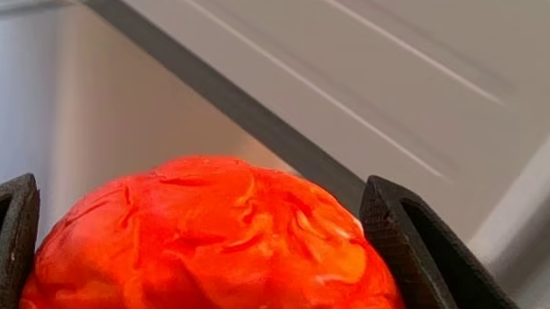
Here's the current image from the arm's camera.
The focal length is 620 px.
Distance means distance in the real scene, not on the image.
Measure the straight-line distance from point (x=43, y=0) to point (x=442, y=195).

Straight line: 49.8cm.

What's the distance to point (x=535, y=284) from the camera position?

About 35.3cm.

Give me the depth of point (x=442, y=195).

37.7cm or so.

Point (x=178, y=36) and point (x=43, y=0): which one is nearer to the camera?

That's point (x=178, y=36).

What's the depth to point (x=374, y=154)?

Roughly 40.1cm.

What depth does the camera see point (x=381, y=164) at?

40.0cm from the camera.

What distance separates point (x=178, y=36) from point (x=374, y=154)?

It's about 18.6cm.

